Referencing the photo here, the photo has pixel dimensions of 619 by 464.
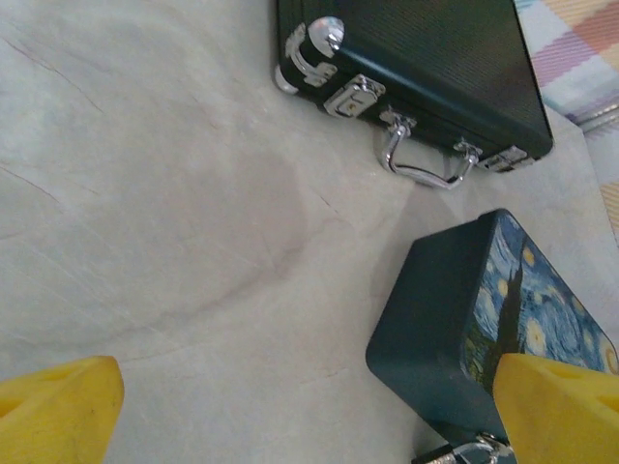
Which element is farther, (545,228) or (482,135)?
(545,228)

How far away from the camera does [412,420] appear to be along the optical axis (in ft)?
0.85

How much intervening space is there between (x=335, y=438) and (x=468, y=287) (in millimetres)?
118

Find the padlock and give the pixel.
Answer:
(463, 450)

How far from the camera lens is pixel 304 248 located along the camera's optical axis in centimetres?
24.7

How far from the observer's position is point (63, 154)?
18.1cm

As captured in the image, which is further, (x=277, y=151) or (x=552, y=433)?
(x=277, y=151)

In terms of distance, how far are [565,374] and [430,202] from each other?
0.906ft

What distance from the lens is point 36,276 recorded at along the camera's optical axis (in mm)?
162

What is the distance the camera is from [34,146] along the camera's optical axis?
0.575 feet

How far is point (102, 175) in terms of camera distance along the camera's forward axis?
7.44 inches

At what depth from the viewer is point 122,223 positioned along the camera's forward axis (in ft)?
0.62

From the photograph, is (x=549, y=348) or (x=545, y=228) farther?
(x=545, y=228)

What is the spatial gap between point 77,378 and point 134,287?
11.2 cm

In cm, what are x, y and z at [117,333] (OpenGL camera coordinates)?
(-8.6, -4.6, -17.3)

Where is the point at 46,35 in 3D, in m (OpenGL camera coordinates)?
(-0.132, 0.101, -0.192)

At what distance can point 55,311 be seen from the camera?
162 millimetres

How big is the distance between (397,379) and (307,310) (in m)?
0.07
